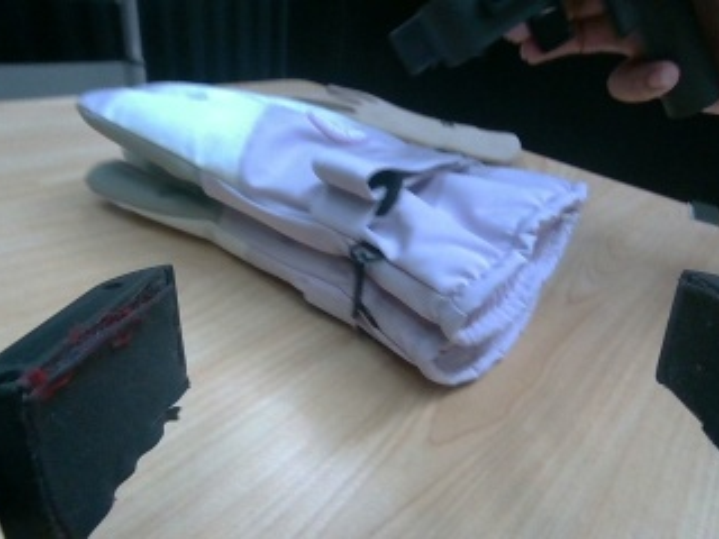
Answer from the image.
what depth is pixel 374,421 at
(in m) Close to 0.170m.
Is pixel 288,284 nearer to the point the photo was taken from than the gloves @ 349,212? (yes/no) no
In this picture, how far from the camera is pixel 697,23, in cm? Depth: 20.5cm.
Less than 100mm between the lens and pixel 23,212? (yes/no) no
